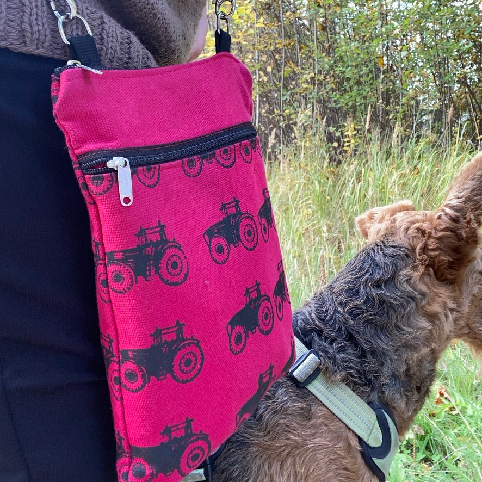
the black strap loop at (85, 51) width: 0.017 metres.
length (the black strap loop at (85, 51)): 0.028 metres.
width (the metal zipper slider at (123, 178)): 0.010 metres.
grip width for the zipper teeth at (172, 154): 0.006 metres.
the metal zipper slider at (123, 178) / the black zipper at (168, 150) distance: 0.050 metres.
